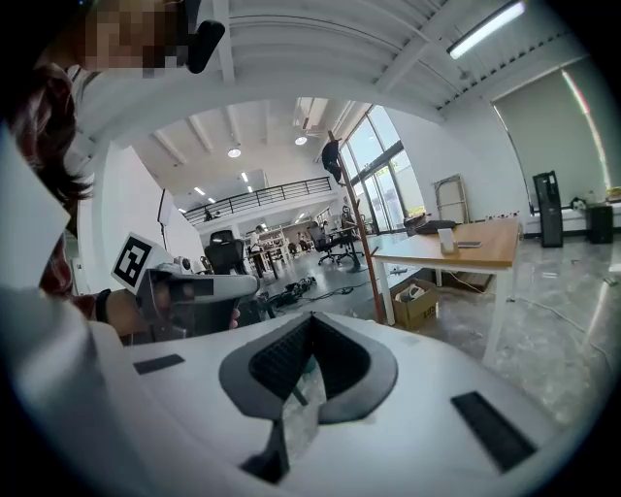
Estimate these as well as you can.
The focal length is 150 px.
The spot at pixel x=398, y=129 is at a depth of 3.0m.
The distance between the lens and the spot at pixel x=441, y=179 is 2.6m.
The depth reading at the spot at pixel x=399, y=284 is 1.4m.
